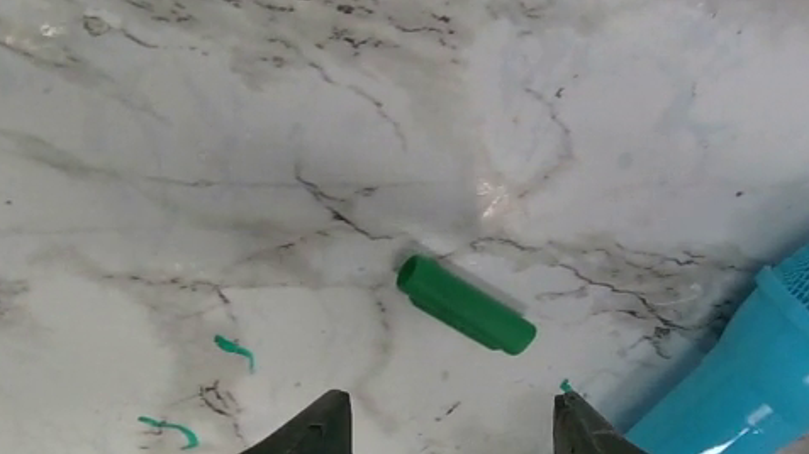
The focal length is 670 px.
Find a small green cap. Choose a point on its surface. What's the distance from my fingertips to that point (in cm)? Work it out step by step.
Where the fingertips would meet: at (452, 403), depth ≈ 14.9 cm
Small green cap: at (465, 304), depth ≈ 18.4 cm
Ahead = object depth - fingertip depth = 18.4 - 14.9 = 3.5 cm
Right of the fingertips ≈ 0.2 cm
Down from the fingertips ≈ -2.3 cm
Straight-line distance = sqrt(ahead^2 + right^2 + down^2) = sqrt(3.5^2 + 0.2^2 + (-2.3)^2) = 4.2 cm
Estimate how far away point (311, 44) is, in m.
0.148
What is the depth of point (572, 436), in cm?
11.4
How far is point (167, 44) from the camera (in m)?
0.142
